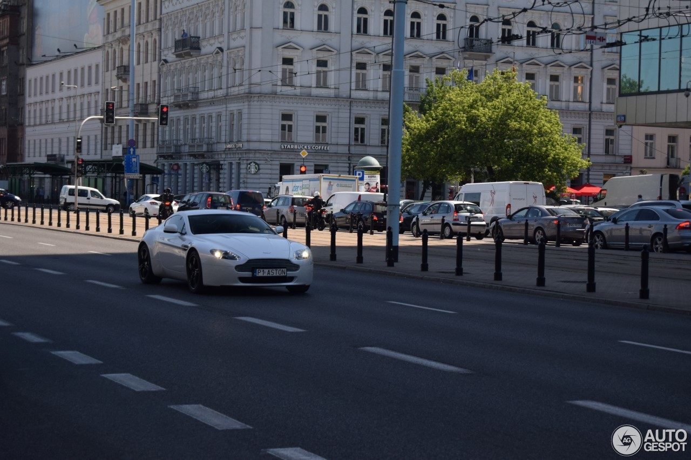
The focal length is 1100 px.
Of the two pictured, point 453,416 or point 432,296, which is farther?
point 432,296

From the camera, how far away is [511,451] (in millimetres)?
6461

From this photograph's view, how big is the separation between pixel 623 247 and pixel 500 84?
32.0 m

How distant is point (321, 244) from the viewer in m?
35.1

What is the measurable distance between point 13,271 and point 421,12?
6152cm

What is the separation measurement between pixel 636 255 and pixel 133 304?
19.6 m

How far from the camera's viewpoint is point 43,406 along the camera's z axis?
7.68 meters

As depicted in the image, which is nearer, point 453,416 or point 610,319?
point 453,416

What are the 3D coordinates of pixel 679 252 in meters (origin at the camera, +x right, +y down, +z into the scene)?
(10.51, 0.70, 34.66)

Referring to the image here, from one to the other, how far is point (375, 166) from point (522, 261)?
3619 centimetres

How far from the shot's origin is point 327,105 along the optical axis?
252 ft

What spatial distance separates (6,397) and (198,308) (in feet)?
21.6

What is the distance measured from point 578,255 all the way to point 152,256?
15.9 meters

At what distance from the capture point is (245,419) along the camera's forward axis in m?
7.28

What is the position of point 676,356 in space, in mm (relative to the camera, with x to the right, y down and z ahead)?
(3299, 1263, 10969)

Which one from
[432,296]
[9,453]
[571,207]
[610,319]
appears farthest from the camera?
[571,207]

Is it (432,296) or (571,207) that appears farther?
(571,207)

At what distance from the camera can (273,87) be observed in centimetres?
7488

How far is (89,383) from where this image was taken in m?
8.61

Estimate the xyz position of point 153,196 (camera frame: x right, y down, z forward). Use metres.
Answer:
(-11.69, -2.03, 66.88)

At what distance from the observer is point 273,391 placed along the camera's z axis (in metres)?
8.34

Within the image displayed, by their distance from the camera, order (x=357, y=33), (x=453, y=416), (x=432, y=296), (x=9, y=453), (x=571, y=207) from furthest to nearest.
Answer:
(x=357, y=33) → (x=571, y=207) → (x=432, y=296) → (x=453, y=416) → (x=9, y=453)

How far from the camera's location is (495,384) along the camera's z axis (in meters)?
8.88
